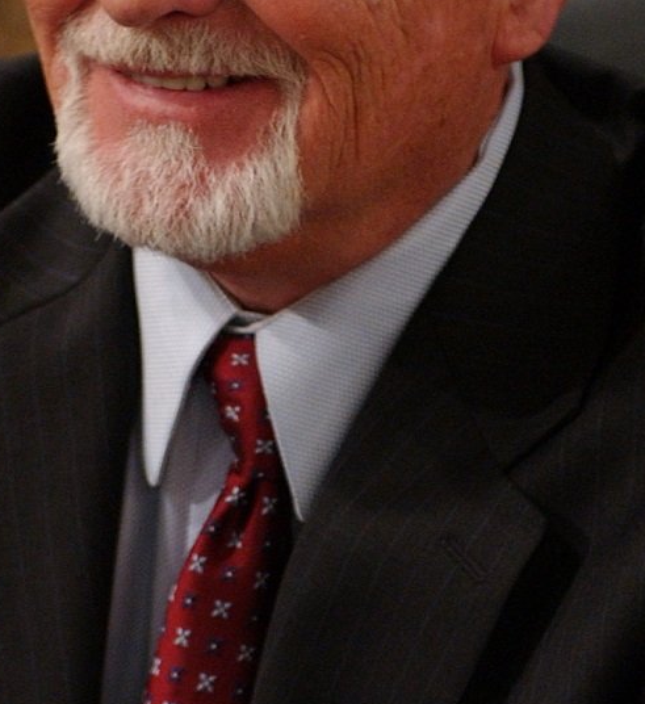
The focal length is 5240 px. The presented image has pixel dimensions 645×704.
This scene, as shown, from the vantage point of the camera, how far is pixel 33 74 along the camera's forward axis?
3178mm

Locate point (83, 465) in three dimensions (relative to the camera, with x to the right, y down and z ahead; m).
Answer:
(-0.13, 0.06, 2.86)

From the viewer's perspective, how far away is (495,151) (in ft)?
9.63

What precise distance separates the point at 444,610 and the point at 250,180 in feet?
0.79

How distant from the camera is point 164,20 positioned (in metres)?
2.69

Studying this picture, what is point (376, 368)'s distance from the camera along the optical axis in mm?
2842

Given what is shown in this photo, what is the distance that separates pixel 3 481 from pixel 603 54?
52cm

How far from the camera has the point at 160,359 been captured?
115 inches

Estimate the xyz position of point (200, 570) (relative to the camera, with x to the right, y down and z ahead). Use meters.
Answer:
(-0.06, 0.12, 2.76)

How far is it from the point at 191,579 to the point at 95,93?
0.86ft

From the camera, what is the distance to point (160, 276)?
2950 mm

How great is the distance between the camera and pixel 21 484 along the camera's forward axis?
2889 mm

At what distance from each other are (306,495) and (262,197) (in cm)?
19

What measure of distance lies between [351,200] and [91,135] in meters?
0.14

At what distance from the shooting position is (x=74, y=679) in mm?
2786

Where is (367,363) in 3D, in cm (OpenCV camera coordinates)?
(2, 1, 284)

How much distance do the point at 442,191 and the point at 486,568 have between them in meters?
0.30

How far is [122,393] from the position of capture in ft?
9.53
